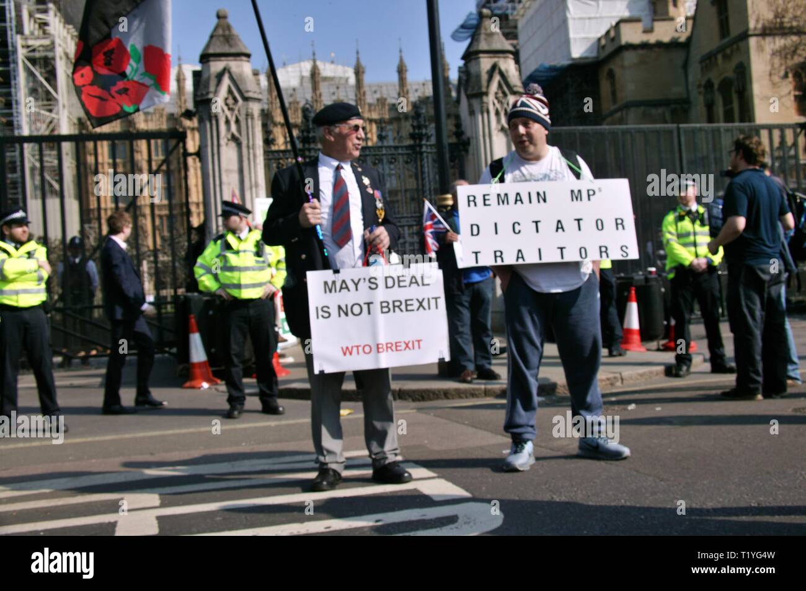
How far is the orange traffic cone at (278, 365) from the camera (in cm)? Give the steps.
Edge pixels: (273, 353), (287, 375)
Actual size: about 32.2 cm
Size in the image = sqrt((287 - 273)^2 + (375 - 353)^2) = 26 px
Focal length: about 880 px
Distance = focal length * actual size / size in the image = 880 * 32.2 / 26 = 1089.8 cm
